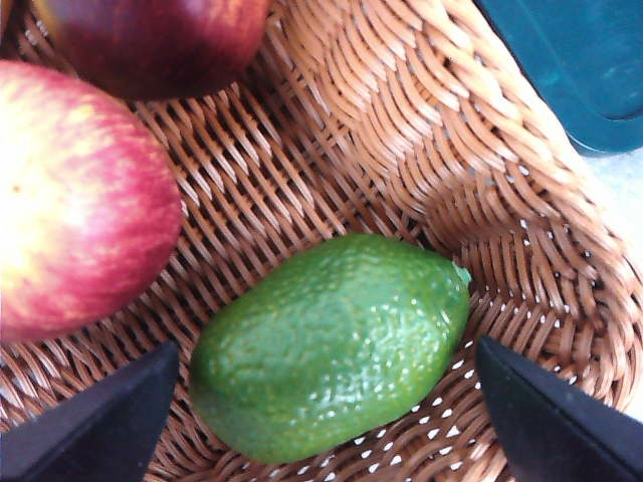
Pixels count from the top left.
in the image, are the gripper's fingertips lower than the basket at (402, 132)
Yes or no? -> yes
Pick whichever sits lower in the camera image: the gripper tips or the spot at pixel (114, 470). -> the spot at pixel (114, 470)
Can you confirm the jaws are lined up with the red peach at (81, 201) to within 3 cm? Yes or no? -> no
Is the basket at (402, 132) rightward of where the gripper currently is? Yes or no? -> yes
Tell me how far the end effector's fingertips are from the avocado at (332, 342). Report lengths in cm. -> 0.9 cm
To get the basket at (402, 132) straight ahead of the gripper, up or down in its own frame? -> up
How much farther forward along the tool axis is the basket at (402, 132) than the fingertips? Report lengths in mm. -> 36 mm
